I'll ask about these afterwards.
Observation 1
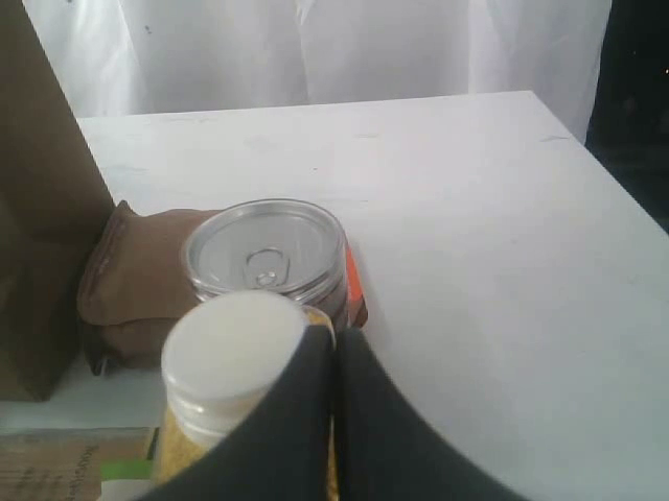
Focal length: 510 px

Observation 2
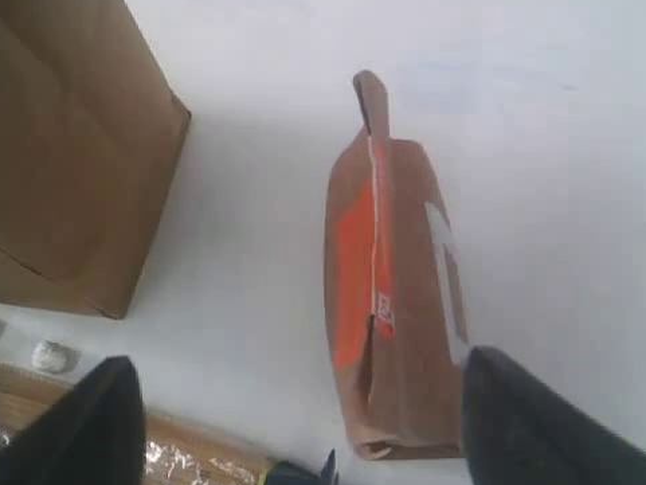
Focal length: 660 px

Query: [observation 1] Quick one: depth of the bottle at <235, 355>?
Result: 12.0 cm
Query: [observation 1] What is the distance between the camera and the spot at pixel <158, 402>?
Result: 30.1 cm
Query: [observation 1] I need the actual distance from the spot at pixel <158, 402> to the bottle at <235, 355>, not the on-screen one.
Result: 20.9 cm
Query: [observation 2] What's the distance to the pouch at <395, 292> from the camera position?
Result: 21.3 cm
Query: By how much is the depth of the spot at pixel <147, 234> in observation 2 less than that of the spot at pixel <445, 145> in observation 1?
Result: 17.9 cm
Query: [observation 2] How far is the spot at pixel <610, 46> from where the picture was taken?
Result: 43.4 cm
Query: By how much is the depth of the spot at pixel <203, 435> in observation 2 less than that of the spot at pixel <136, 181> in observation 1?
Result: 19.8 cm
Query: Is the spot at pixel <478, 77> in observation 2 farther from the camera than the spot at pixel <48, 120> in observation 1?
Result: Yes
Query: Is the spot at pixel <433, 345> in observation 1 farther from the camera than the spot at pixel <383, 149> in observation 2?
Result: Yes
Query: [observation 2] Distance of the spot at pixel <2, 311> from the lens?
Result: 39.0 cm
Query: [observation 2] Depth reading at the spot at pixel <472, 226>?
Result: 39.4 cm
